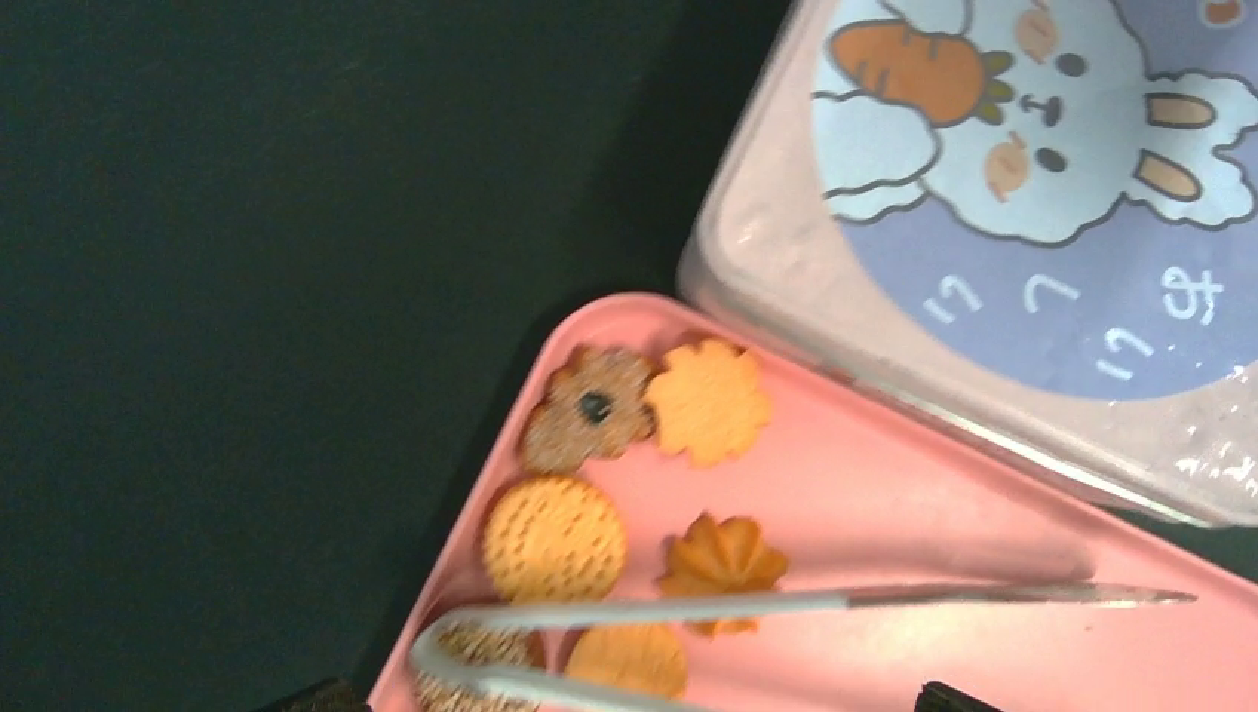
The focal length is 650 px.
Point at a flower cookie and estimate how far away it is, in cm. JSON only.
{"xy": [591, 416], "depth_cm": 22.2}
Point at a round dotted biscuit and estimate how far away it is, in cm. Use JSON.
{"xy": [552, 540], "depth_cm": 21.7}
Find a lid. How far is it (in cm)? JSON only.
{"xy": [981, 208], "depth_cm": 18.5}
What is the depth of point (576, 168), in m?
0.242
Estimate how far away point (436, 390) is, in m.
0.233
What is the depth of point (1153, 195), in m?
0.187
